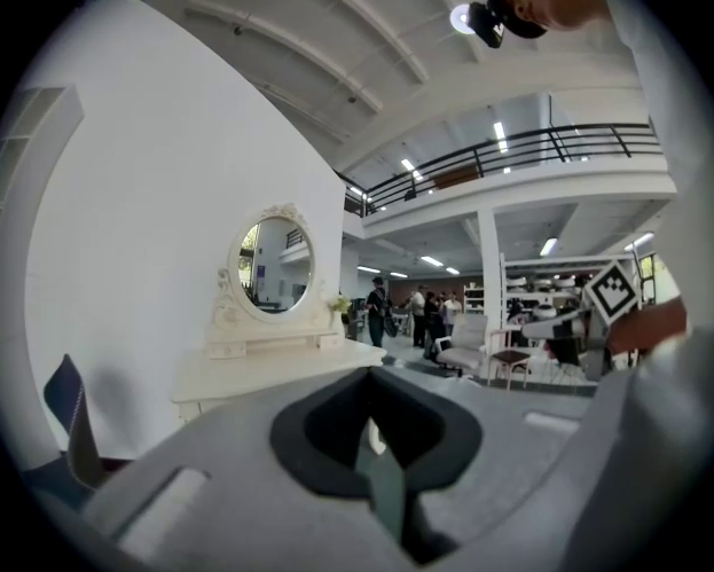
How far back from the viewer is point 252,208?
0.823 meters

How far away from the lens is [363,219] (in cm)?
358.8

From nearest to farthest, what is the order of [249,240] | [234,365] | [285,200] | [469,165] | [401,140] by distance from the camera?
[234,365] → [249,240] → [285,200] → [469,165] → [401,140]

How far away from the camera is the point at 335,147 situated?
4.393 metres

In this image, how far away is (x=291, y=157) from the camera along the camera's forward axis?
0.985 meters

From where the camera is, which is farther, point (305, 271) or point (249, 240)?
point (305, 271)

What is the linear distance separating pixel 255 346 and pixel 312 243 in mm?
709

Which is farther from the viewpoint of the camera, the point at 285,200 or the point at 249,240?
the point at 285,200

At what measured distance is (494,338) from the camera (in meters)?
1.871

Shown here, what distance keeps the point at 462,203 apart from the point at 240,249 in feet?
9.229

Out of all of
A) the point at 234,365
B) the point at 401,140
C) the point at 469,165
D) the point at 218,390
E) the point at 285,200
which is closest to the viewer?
the point at 218,390

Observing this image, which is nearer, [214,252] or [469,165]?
[214,252]

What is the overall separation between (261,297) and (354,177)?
5.242 meters

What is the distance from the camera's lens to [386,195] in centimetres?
345.4

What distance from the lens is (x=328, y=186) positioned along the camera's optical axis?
1.238 meters

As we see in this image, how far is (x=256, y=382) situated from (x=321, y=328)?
0.660 m

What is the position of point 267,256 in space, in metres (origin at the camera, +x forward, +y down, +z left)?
(0.932, -0.171, 0.517)

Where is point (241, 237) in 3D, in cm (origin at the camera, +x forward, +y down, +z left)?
(79.1, -24.8, 60.4)

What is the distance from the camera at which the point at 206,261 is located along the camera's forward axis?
674mm

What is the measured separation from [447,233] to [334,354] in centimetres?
369.0

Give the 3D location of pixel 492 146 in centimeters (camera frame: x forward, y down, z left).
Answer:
(195.5, -237.3, -228.5)

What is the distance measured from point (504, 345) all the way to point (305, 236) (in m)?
2.762

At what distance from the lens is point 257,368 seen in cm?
61.3
